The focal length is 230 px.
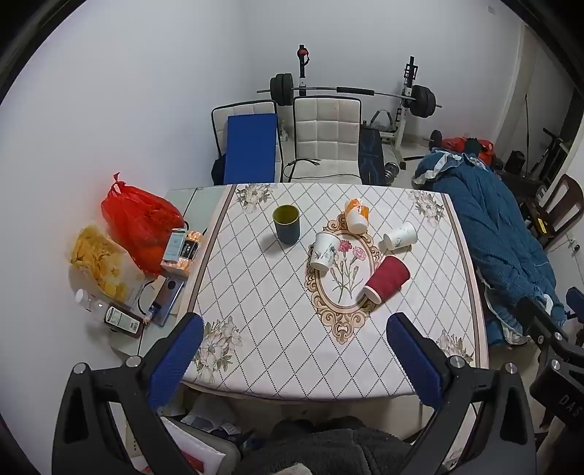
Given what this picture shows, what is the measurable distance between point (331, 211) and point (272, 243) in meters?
0.224

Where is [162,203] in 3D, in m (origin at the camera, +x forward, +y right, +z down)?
(0.635, -0.429, -0.146)

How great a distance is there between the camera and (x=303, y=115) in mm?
1157

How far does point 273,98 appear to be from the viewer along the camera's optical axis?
5.403 ft

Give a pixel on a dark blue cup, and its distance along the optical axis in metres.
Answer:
(287,223), 0.635 metres

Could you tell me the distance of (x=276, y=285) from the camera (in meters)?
0.599

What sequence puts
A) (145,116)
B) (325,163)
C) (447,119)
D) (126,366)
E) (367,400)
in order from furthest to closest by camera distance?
1. (447,119)
2. (325,163)
3. (145,116)
4. (367,400)
5. (126,366)

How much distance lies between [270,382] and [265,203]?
0.562 meters

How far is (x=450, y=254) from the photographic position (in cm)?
60.3

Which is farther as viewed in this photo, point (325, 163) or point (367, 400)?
point (325, 163)

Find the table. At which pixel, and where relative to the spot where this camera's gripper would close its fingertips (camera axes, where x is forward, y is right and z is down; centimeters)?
(254, 350), offset (37.3, -9.5, 21.6)

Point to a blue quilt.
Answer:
[488,234]

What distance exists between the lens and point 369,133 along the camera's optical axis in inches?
75.17

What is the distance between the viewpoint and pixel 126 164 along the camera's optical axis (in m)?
0.590

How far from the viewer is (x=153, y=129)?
2.250ft

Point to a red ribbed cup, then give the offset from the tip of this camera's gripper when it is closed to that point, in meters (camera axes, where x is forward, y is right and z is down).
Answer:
[386,283], offset (0.379, 0.226, 0.051)

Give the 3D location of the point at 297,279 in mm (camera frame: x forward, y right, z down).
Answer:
(604, 10, 85)

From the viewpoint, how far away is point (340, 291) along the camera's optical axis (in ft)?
1.891

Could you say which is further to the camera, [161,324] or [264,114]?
[264,114]

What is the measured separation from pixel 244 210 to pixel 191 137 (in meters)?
0.617

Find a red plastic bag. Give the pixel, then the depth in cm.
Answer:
[140, 223], 56.3 cm

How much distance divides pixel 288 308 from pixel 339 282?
15.1 centimetres
